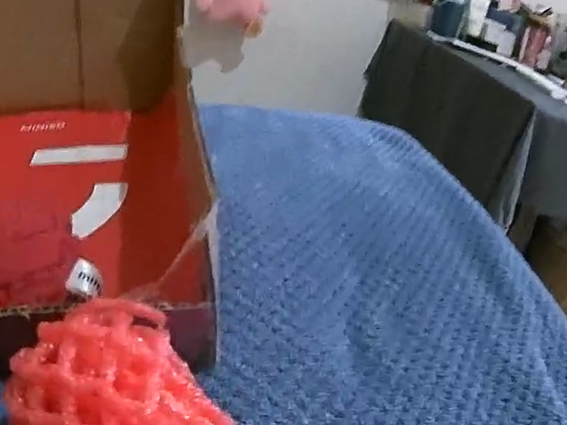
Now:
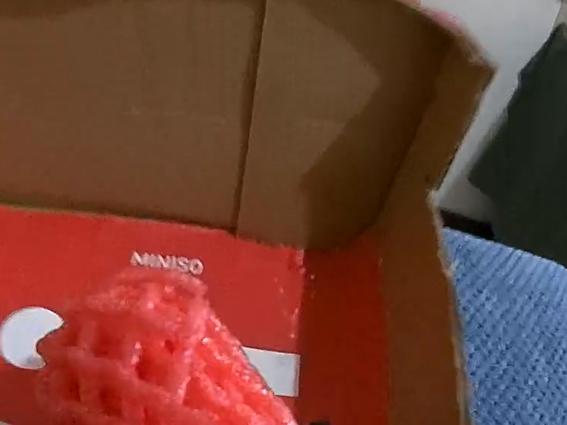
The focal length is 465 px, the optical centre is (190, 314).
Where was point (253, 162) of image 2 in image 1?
[86, 54]
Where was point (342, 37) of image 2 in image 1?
out of view
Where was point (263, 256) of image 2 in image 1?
[103, 117]
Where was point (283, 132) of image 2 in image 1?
[99, 31]
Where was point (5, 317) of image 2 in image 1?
out of view
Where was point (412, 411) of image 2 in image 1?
[178, 104]
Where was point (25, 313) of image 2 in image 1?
out of view
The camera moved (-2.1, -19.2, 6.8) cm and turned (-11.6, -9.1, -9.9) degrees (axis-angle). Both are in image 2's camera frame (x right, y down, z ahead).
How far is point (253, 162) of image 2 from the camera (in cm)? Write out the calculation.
Match in image 1: (86, 54)
Lens distortion: too large to triangulate
Depth by eye ≈ 19.4 cm
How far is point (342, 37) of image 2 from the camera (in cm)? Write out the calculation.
Match in image 1: out of view, so can't triangulate
Depth by eye ≈ 13.8 cm
